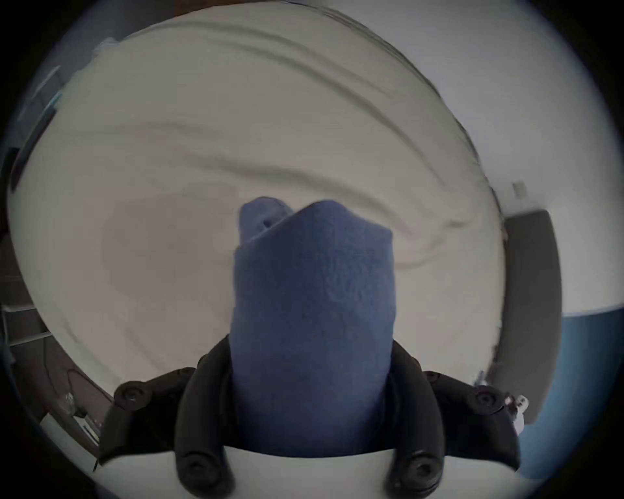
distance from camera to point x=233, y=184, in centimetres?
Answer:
Its depth is about 15 centimetres.
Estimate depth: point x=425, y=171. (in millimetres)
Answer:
The camera is 312 millimetres from point x=425, y=171.
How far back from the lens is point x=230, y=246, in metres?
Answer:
0.15 metres, roughly.
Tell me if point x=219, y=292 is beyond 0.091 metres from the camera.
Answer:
yes
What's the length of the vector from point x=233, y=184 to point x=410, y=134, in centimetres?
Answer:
They're about 38 centimetres apart.
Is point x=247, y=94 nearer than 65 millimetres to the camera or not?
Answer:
no
